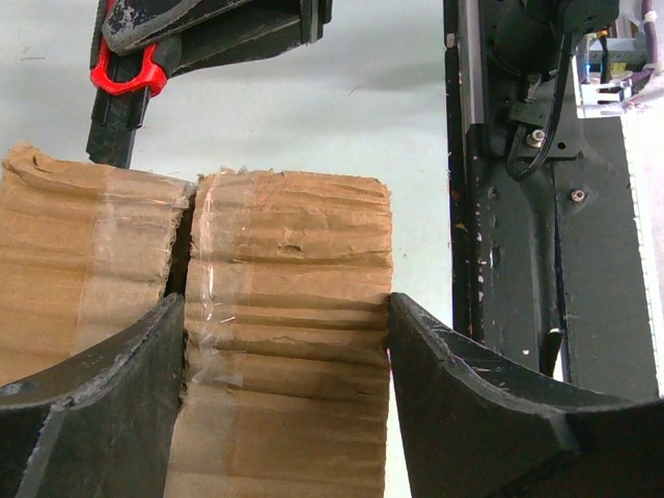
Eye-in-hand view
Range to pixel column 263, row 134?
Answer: Approx. 38.5 centimeters
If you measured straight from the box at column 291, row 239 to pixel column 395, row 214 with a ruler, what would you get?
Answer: Approx. 23.4 centimeters
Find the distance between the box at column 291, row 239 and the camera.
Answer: Approx. 14.3 centimeters
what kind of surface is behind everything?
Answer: it's a pale, whitish surface with some scuffs and marks.
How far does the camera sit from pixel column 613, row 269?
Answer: Approx. 34.8 centimeters
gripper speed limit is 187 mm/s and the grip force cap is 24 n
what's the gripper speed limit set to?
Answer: 187 mm/s
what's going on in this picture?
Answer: a gripper's two dark fingers are on either side of a piece of brown corrugated cardboard with clear tape on it, with another cardboard piece right beside it and some black equipment around a pale surface.
